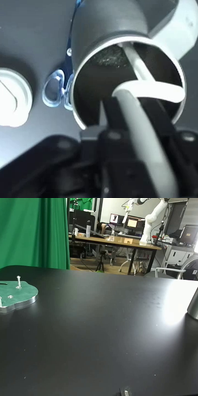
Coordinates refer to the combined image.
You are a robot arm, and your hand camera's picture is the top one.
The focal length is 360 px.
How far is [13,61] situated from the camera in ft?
1.633

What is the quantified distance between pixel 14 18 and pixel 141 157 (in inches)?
15.31

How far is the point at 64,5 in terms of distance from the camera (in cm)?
46.5

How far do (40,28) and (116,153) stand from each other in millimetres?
388

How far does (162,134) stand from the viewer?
0.458 feet

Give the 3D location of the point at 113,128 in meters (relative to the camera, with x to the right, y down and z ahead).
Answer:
(0.005, 0.011, 0.136)

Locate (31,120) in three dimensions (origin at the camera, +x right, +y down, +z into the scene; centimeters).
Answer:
(-10.4, 3.2, 53.7)

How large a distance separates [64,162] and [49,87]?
40.3 centimetres

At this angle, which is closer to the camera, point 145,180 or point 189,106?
point 145,180

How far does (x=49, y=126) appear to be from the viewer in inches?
21.35

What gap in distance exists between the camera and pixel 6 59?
0.496 metres

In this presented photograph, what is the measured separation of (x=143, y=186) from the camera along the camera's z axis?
0.096m

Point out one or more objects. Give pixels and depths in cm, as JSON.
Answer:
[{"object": "white curved handle", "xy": [151, 144], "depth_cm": 13.3}]

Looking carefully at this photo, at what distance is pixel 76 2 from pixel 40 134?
0.693ft

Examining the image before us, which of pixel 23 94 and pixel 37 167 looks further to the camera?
pixel 23 94

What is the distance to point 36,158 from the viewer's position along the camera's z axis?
0.366ft

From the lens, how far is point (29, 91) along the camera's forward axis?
50.6 centimetres

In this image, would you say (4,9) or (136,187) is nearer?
(136,187)
